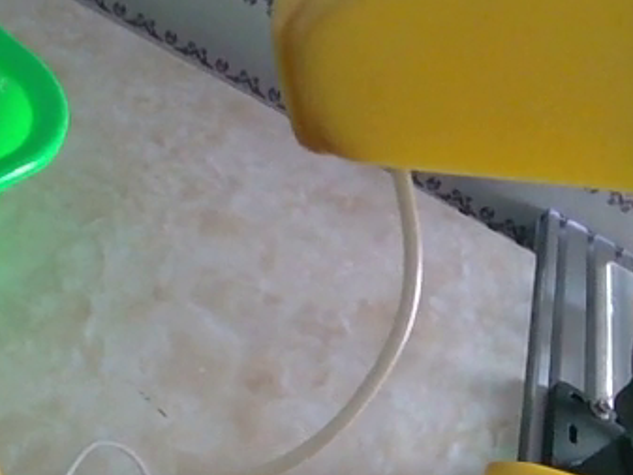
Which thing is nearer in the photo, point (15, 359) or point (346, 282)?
point (15, 359)

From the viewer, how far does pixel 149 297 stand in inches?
17.96

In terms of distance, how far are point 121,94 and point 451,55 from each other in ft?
1.79

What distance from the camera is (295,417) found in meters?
0.44

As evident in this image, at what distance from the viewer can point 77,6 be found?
2.082 feet

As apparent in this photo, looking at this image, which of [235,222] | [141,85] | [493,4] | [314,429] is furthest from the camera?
[141,85]

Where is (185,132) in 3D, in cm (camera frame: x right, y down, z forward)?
(-10.5, -8.3, 57.9)

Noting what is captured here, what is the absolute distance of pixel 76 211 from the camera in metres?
0.48

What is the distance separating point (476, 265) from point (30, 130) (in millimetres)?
378

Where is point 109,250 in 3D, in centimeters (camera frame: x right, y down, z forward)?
(-13.4, 0.9, 46.7)

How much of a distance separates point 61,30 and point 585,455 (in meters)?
0.52

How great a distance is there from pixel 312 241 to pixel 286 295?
0.06m

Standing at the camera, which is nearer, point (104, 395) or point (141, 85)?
point (104, 395)

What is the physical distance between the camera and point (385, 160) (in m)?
0.07

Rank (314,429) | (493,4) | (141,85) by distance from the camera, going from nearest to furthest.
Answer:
(493,4) < (314,429) < (141,85)

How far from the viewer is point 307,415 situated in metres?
0.45

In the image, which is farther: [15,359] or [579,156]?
[15,359]

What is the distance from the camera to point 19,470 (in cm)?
35.1

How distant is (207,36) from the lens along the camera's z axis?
0.71 meters

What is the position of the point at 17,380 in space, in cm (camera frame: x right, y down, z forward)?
(-15.9, 7.6, 38.1)

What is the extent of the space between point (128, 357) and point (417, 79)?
1.248 feet

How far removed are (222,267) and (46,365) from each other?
14.5 centimetres

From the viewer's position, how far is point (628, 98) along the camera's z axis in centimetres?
6.7
